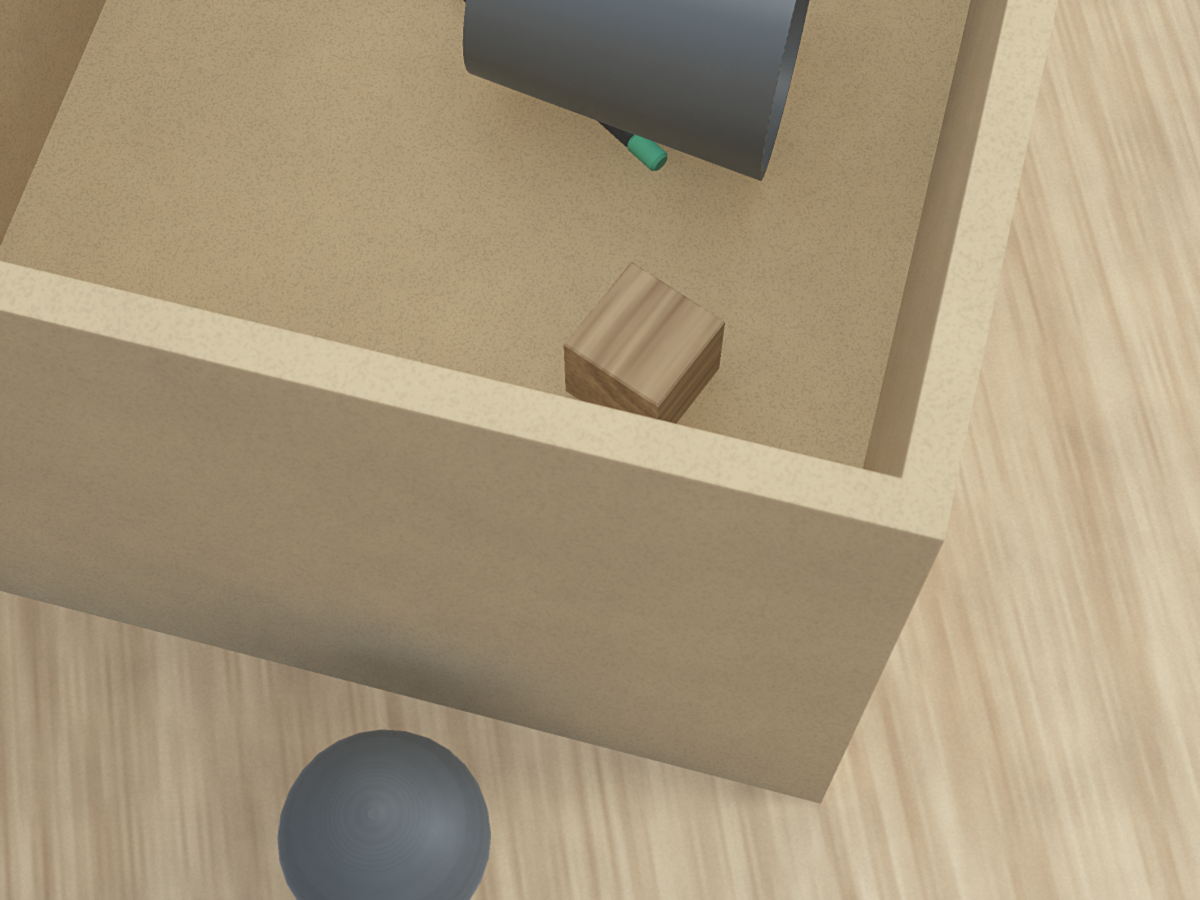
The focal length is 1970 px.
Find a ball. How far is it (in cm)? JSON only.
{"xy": [384, 822], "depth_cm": 50.0}
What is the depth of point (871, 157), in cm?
63.6
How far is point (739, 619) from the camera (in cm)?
42.7
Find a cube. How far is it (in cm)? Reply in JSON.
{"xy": [643, 349], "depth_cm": 57.3}
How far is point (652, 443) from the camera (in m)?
0.363
